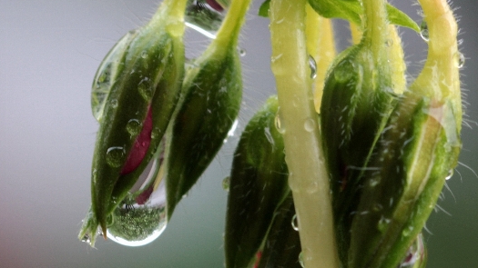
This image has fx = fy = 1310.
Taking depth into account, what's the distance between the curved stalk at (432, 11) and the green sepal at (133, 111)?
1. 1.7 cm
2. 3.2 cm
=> 1. 1.7 cm
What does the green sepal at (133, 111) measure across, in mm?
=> 4 mm
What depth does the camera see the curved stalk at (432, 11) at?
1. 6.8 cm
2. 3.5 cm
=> 1. 6.8 cm
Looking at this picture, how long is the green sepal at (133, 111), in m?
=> 0.013 m
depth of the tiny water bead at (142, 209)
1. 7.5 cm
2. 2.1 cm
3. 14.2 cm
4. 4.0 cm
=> 1. 7.5 cm
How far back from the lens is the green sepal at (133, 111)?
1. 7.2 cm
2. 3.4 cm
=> 1. 7.2 cm
